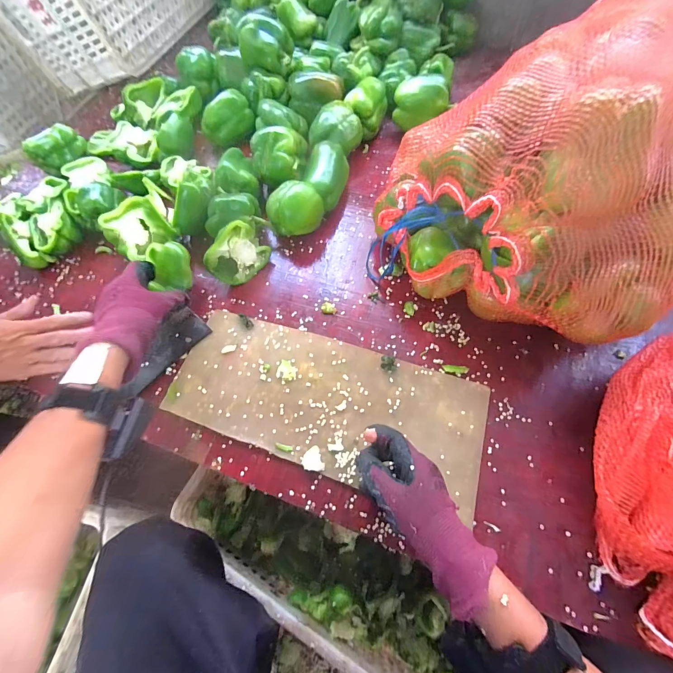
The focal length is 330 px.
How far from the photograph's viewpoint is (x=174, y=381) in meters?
0.482

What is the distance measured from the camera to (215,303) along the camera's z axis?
1.763 ft

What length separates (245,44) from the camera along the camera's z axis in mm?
619

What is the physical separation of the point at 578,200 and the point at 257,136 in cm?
49.6

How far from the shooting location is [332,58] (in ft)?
2.267

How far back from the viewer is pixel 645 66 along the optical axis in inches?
13.57

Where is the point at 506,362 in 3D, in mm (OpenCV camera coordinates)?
(247, 38, 479)

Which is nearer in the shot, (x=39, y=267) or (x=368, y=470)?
(x=368, y=470)

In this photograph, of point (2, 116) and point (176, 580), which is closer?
point (176, 580)

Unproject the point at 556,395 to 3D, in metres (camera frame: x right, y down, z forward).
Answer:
(0.304, 0.082, 0.456)

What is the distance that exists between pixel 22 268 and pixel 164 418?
39.3 centimetres

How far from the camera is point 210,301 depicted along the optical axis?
1.779ft

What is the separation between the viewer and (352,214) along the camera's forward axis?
2.018 feet

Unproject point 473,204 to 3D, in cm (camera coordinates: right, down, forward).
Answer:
(15.8, -15.2, 38.1)

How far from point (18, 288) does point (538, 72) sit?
2.666ft

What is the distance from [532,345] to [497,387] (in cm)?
9.0

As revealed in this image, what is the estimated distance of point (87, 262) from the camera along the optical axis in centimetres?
58.0

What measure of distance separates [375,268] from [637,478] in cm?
41.7

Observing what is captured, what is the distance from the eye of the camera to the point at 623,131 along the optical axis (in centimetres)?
29.4

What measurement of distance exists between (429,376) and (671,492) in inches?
10.41

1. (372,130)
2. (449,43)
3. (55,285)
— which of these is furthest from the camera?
(449,43)

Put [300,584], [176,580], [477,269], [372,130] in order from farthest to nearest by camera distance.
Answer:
[372,130] → [300,584] → [477,269] → [176,580]

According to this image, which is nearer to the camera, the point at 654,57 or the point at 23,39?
the point at 654,57
